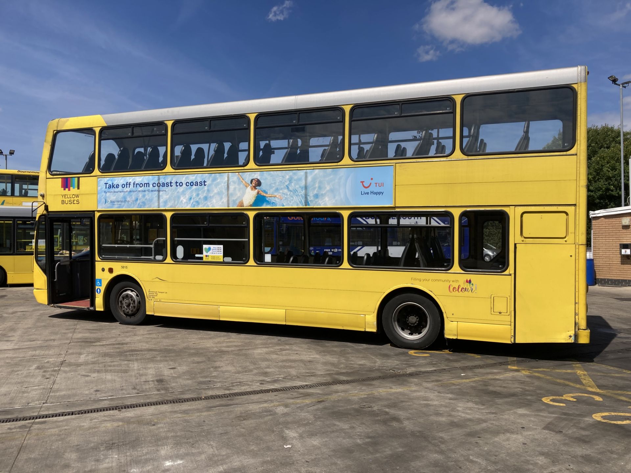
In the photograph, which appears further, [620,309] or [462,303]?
[620,309]

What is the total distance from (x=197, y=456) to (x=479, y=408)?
304 cm

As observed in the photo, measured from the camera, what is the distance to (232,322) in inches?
428

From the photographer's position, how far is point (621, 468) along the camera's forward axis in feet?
12.8

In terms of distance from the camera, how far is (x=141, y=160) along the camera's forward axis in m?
9.78

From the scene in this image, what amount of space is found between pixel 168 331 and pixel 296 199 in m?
3.80

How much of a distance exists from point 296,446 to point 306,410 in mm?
928

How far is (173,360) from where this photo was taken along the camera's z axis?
743cm

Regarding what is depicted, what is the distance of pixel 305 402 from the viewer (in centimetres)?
552

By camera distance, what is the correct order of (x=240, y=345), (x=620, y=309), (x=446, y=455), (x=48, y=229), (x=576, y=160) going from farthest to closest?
1. (x=620, y=309)
2. (x=48, y=229)
3. (x=240, y=345)
4. (x=576, y=160)
5. (x=446, y=455)

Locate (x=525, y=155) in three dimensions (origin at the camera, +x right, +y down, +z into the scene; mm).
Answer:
(3144, -1207, 7301)

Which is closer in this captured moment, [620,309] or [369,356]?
[369,356]

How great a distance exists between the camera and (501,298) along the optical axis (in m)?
7.48

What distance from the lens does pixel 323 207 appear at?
845 cm

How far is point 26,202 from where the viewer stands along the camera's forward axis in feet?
65.4

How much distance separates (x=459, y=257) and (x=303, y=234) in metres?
2.70

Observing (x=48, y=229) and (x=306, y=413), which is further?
(x=48, y=229)

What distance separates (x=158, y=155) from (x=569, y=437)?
325 inches

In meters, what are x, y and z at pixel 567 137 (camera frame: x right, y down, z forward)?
(3.66, -1.45, 7.10)

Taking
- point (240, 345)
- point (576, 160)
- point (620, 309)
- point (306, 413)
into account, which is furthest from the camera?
point (620, 309)

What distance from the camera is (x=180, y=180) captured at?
31.0 feet

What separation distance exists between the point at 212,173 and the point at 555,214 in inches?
232

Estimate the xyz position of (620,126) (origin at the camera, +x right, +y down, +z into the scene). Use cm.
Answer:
(1954, -706, 3125)
